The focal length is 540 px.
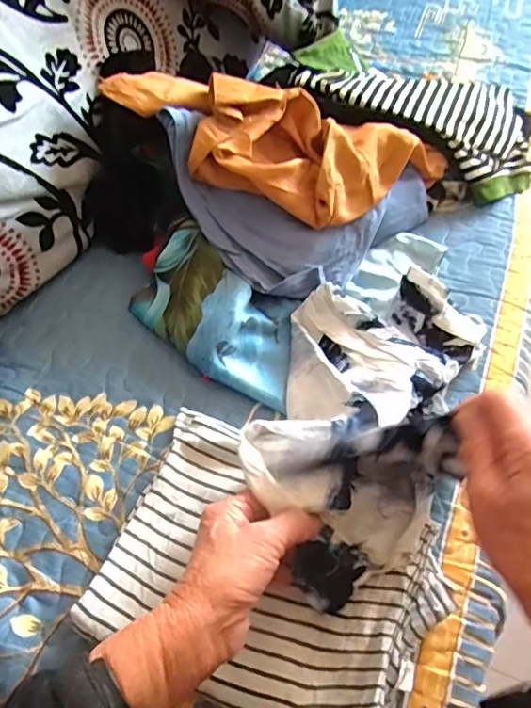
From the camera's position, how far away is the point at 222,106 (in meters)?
0.56

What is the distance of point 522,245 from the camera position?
627mm

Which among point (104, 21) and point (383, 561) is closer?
point (383, 561)

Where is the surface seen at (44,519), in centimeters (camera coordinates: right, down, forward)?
(-18.6, 13.9, 45.9)

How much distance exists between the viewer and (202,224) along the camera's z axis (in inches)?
22.17

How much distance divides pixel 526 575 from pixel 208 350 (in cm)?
33.4

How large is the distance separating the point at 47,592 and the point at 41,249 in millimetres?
340

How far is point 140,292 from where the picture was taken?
0.59 meters

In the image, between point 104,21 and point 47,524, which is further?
point 104,21

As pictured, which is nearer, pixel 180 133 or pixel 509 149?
pixel 180 133

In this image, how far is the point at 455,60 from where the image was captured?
0.88 m

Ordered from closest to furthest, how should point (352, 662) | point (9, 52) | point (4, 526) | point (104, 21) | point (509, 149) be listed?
1. point (352, 662)
2. point (4, 526)
3. point (9, 52)
4. point (104, 21)
5. point (509, 149)

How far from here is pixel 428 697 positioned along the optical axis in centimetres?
39.2

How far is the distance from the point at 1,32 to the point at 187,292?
304 mm

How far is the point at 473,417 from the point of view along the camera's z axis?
1.094ft

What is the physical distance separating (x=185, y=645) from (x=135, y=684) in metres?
0.03

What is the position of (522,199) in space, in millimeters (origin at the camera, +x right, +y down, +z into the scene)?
(326, -197, 690)

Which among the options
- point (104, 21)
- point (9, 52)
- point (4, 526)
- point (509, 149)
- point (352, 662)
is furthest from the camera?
point (509, 149)

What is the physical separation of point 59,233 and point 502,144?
542mm

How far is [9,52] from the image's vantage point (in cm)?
52.8

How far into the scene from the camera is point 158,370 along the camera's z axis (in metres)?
0.54

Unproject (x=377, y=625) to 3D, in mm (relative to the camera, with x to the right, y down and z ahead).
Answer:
(82, 199, 399)

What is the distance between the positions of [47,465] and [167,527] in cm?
12.8
